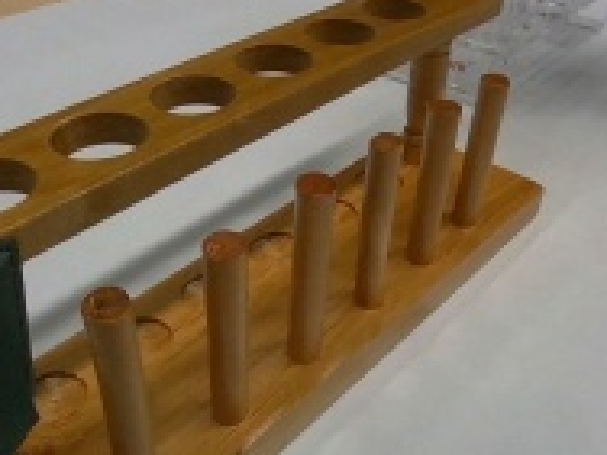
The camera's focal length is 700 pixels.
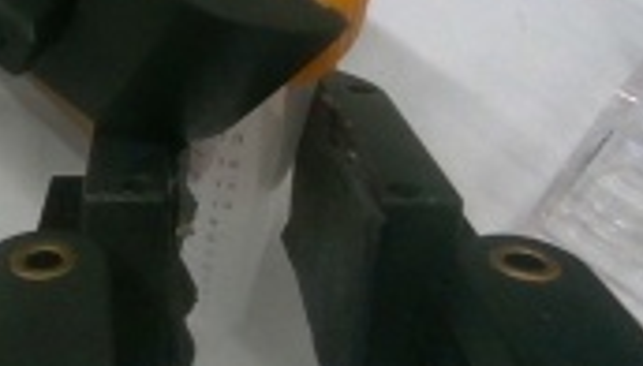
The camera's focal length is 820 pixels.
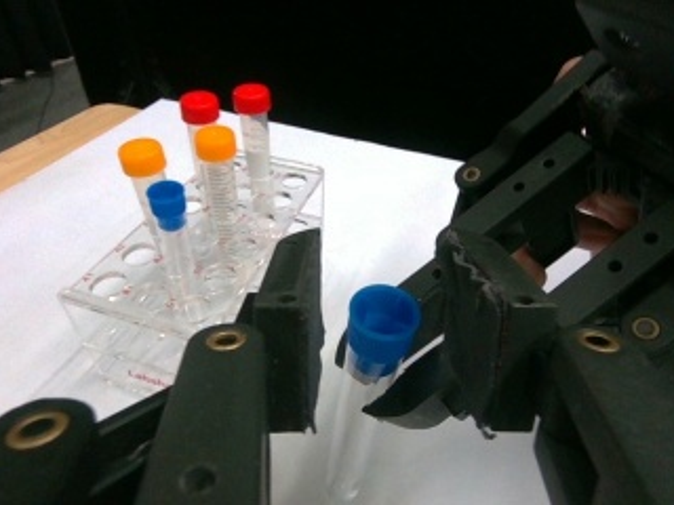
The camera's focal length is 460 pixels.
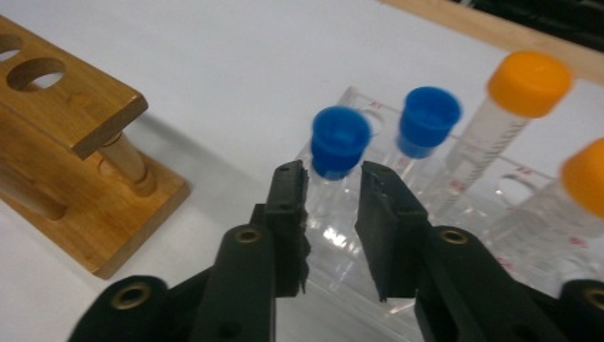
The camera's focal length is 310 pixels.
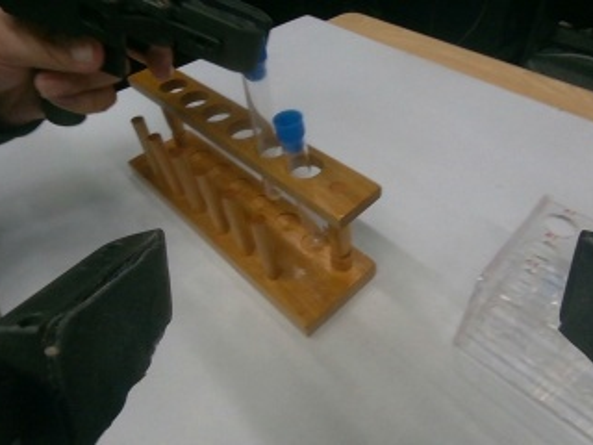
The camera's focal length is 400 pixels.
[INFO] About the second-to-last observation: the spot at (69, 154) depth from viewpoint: 0.194 m
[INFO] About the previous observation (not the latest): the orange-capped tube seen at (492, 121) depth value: 0.108 m
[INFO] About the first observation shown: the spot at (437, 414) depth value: 0.206 m
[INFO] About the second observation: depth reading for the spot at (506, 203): 0.254 m
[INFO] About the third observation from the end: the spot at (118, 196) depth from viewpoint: 0.402 m
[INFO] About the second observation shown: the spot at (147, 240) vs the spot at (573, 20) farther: the spot at (573, 20)
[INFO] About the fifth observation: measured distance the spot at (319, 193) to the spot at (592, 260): 0.163 m
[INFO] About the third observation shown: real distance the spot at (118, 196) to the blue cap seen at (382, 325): 0.360 m
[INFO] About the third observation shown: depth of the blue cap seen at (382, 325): 0.112 m
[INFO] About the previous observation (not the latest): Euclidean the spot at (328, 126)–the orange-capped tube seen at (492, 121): 0.072 m
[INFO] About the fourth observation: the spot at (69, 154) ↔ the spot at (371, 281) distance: 0.201 m
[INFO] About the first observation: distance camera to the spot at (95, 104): 0.176 m
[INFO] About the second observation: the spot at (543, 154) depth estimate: 0.264 m
